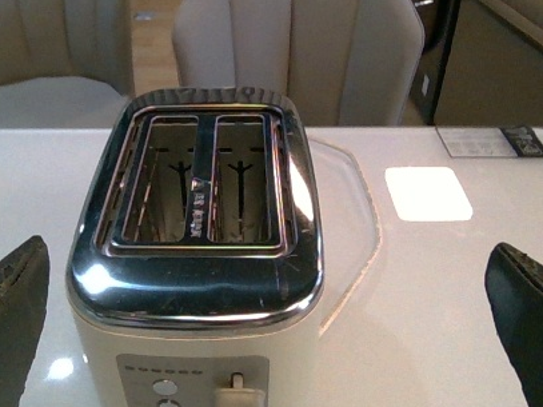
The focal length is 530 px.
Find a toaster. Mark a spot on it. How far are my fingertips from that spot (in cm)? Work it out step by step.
Where the fingertips would meet: at (264, 259), depth ≈ 10.0 cm
Toaster: at (194, 274), depth ≈ 29.2 cm
Ahead = object depth − fingertip depth = 29.2 − 10.0 = 19.2 cm
Right of the fingertips ≈ -2.4 cm
Down from the fingertips ≈ 5.1 cm
Straight-line distance = √(ahead² + right² + down²) = √(19.2² + (-2.4)² + 5.1²) = 20.0 cm
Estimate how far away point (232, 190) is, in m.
0.465
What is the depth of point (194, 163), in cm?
37.9
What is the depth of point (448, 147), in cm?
71.4
